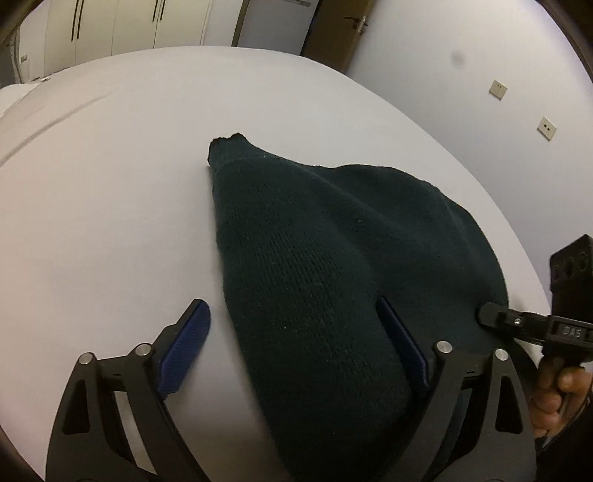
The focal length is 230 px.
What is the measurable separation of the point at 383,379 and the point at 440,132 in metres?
1.625

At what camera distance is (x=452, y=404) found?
1.54 inches

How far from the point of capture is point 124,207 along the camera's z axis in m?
0.117

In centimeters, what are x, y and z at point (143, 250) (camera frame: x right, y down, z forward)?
(-7.9, 0.5, 10.6)

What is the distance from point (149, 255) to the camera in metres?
0.105

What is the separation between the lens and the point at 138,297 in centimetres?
9.0

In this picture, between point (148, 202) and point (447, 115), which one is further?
point (447, 115)

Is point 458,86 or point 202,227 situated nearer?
point 202,227

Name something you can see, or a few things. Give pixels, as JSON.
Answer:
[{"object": "white bed", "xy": [111, 185]}]

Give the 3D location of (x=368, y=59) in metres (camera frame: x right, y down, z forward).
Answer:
(0.694, -1.593, 1.454)

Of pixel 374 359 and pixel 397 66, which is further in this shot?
pixel 397 66

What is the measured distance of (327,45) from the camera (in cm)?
183.3

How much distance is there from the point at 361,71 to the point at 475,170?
133.8 cm

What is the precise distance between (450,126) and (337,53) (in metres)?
1.507

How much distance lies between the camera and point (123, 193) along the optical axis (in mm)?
123

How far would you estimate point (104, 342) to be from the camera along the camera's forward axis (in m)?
0.070

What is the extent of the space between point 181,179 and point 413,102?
1.752m

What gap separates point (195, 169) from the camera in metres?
0.155
